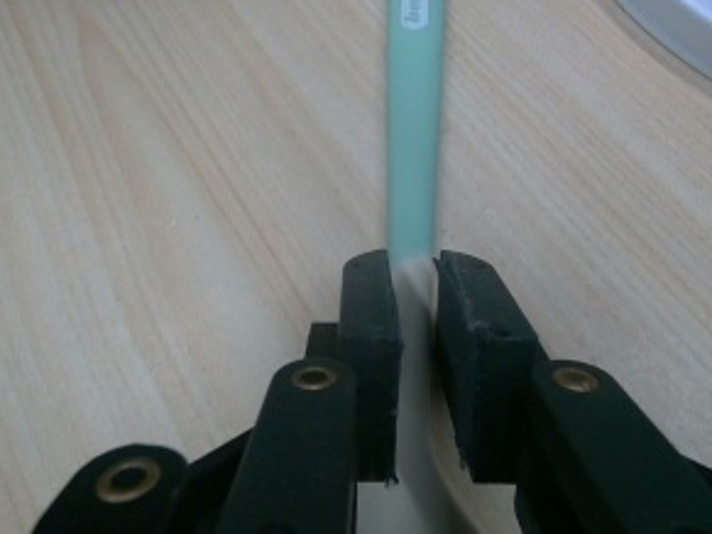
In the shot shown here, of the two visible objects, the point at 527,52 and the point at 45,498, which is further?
the point at 527,52

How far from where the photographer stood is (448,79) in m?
0.136

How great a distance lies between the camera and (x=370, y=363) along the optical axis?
73 millimetres

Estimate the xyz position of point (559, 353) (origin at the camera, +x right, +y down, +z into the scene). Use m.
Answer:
(0.042, 0.018, 0.109)

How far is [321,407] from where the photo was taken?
0.206 feet

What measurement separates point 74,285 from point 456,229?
3.47 inches

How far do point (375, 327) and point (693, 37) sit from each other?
0.114m

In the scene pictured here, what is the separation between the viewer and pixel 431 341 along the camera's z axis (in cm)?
9.3

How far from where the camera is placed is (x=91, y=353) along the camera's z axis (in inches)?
4.63

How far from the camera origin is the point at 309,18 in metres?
0.147

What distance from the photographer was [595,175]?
0.404ft

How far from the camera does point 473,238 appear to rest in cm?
12.0

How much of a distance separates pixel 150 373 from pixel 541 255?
3.50 inches

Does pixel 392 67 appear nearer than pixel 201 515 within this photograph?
No

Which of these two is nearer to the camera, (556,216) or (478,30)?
(556,216)

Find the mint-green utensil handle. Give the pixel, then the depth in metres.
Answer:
[417, 116], 0.131 metres

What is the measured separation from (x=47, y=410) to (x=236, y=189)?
6.3cm

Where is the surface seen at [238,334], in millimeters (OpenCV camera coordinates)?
(-25, 15, 116)
